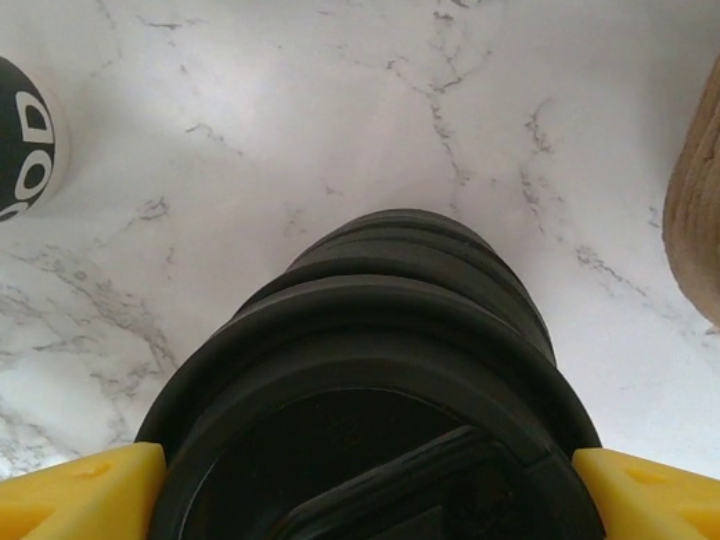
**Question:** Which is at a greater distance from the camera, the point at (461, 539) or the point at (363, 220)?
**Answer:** point at (363, 220)

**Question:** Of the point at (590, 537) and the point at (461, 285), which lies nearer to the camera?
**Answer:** point at (590, 537)

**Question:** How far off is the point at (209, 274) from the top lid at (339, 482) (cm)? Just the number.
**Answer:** 15.1

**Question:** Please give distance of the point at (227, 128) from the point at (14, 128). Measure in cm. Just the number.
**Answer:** 7.2

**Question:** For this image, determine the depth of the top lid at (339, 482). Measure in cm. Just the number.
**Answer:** 8.6

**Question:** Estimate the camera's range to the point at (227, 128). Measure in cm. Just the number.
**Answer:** 21.0

